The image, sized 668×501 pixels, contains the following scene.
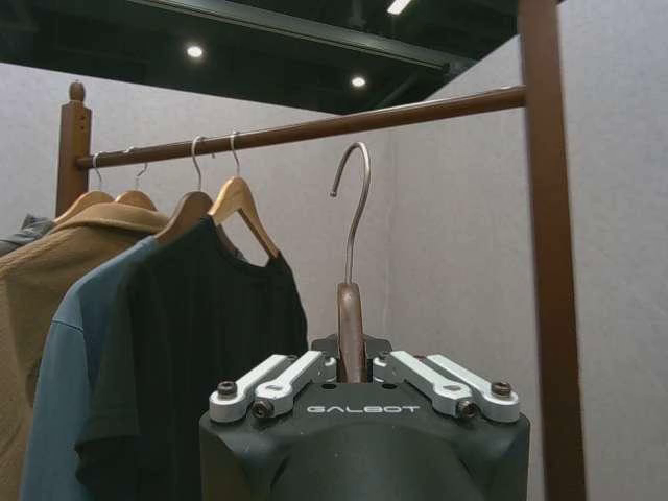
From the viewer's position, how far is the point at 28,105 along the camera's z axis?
50.22 inches

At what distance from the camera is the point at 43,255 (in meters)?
0.492

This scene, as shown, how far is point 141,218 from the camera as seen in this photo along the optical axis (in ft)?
1.871

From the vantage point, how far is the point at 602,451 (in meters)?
0.888

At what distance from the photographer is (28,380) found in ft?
1.500

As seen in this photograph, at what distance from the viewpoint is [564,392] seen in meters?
0.349

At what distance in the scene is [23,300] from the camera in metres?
0.471

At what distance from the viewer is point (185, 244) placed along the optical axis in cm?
44.0

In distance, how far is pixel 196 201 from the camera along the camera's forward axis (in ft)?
1.749
